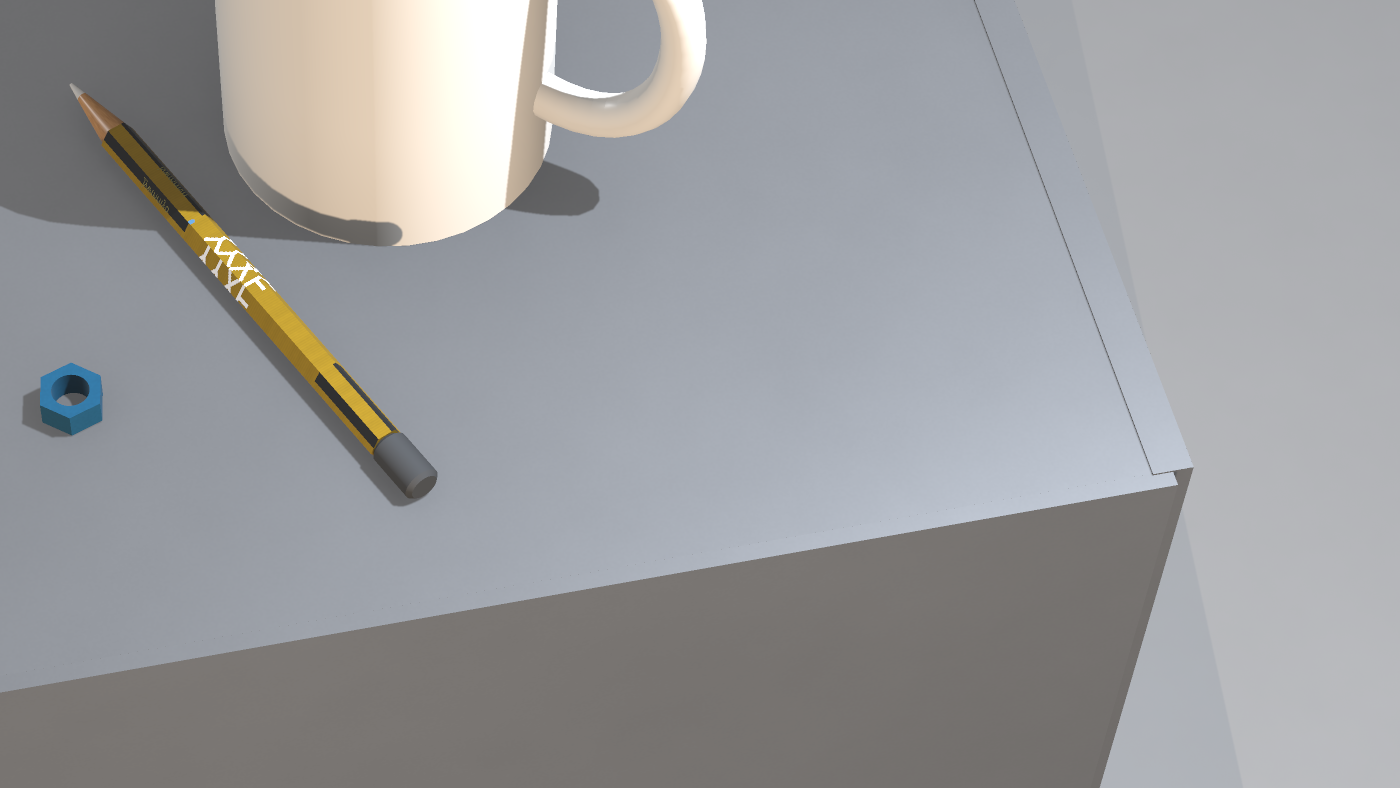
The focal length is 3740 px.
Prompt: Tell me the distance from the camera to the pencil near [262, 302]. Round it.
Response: 82cm

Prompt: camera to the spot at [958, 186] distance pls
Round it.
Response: 86cm

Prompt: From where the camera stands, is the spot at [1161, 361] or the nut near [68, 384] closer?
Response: The nut near [68, 384]

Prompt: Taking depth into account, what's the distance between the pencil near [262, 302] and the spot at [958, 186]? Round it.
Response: 16cm

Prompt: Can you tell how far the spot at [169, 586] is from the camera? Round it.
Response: 79cm

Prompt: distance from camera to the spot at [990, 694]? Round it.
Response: 87cm

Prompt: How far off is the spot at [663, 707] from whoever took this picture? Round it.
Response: 84cm

